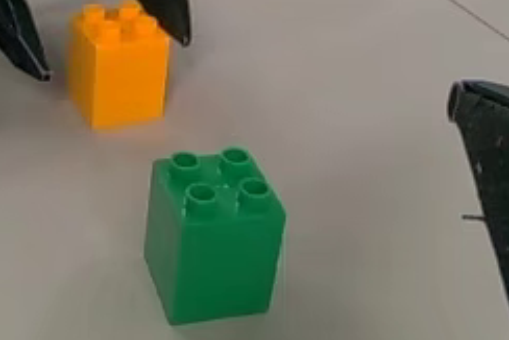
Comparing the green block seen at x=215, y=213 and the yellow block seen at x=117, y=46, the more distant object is the yellow block.
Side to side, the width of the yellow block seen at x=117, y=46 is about 3.9 centimetres.
